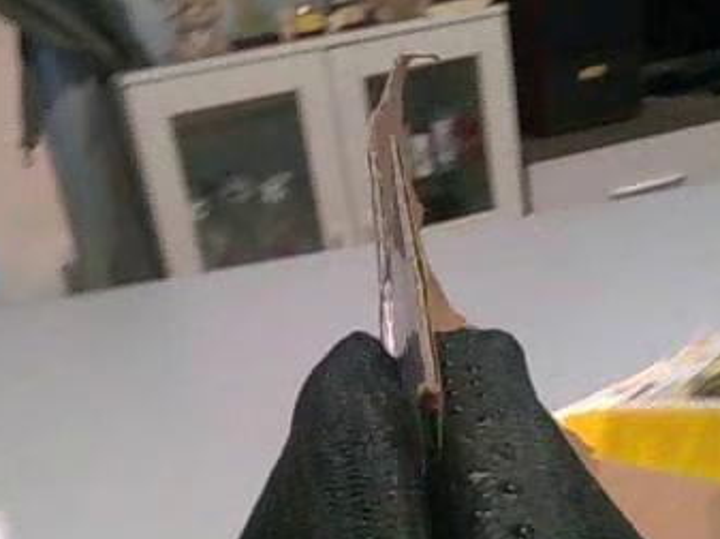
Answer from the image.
Query: Quick sanity check: point (439, 516) more than 12 cm out from the camera? (yes/no)
Result: No
Query: Quick sanity check: point (667, 388) more than 16 cm out from the camera? (yes/no)
Result: Yes
Query: Quick sanity check: point (347, 505) more than 4 cm out from the camera? (yes/no)
Result: Yes
Query: Quick sanity check: point (539, 537) more than 14 cm out from the camera? (yes/no)
Result: No
Query: Quick sanity check: point (345, 420) more than 14 cm out from the camera? (yes/no)
Result: No
Query: Quick sanity check: point (597, 383) more than 110 cm out from the camera? (yes/no)
Result: No
Query: From where this photo was taken, how far away is point (411, 493), in cm?
Result: 6.6
